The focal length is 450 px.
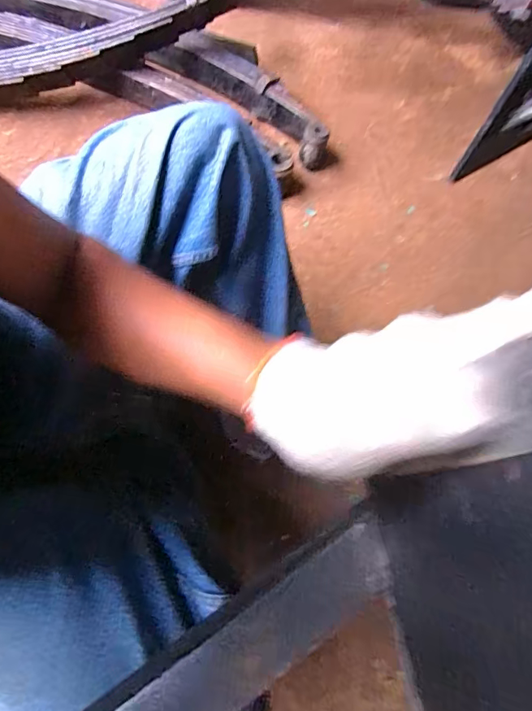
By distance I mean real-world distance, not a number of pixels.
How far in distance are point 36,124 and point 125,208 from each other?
76.5 centimetres

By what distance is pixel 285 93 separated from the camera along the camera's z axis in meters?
0.894

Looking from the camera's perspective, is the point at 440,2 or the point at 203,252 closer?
the point at 203,252

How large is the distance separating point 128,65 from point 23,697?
3.386ft

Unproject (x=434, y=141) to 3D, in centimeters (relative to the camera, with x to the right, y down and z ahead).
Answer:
(34.9, -46.8, 97.5)

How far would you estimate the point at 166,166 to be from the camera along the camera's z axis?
0.397 meters

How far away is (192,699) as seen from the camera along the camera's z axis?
0.289 m

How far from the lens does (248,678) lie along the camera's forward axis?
0.297 m

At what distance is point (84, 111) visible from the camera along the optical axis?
95.0 cm

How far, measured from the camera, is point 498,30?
1033mm

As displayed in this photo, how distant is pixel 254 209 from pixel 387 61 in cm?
81.2

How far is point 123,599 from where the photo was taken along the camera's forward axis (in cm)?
41.0

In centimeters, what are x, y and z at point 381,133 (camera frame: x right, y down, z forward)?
(24.5, -49.7, 98.3)

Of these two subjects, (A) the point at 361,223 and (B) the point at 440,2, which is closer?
(A) the point at 361,223

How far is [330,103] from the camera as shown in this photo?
1008 millimetres

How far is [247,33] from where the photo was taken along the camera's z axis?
102.2 cm

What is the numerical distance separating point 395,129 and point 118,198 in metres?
0.800

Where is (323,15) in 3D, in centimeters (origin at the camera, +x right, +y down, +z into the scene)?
(14.1, -85.8, 106.2)

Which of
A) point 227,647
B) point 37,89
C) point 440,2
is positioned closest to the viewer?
point 227,647

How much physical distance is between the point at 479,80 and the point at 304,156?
1.539ft

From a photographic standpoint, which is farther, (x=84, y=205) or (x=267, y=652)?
(x=84, y=205)

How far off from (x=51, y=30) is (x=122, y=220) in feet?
2.914

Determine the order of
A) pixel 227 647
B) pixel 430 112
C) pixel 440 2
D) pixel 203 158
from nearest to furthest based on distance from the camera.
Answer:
pixel 227 647
pixel 203 158
pixel 430 112
pixel 440 2
